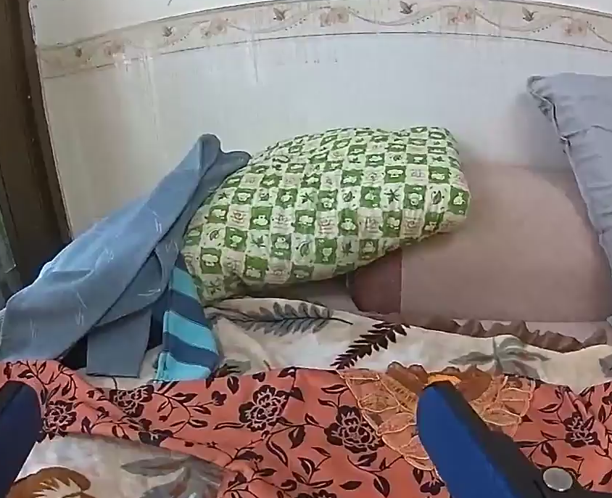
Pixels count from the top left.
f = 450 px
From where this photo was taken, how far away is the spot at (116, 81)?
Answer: 1091 millimetres
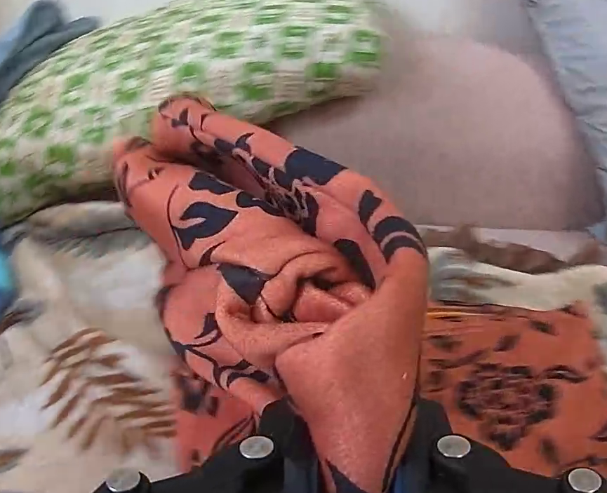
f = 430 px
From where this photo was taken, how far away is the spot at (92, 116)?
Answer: 417 millimetres
